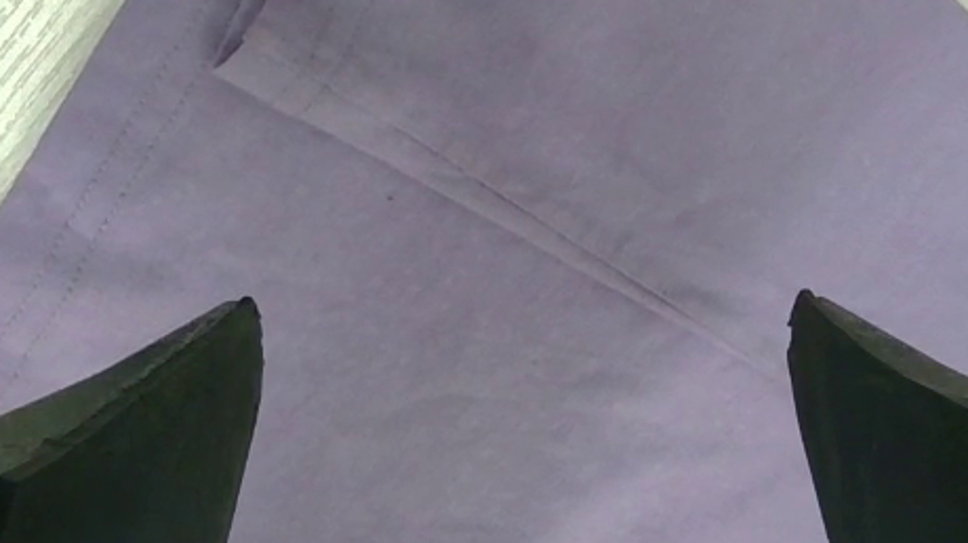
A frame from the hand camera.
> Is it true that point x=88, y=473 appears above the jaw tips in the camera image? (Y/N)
N
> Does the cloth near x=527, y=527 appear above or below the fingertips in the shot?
below
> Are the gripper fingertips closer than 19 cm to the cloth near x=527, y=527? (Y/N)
Y
